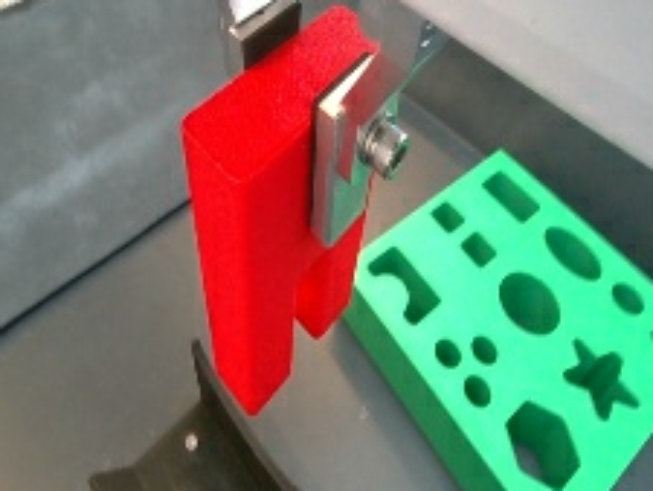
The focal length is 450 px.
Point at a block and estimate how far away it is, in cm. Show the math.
Location: (518, 341)
Edges: (423, 428), (644, 273)
Apparent size = sqrt((644 - 423)^2 + (428 - 273)^2) = 270 px
Actual size: about 23.9 cm
Depth = focal length * actual size / apparent size = 450 * 23.9 / 270 = 39.8 cm
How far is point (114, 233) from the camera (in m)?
0.481
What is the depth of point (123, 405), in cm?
40.3
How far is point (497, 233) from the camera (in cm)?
43.9
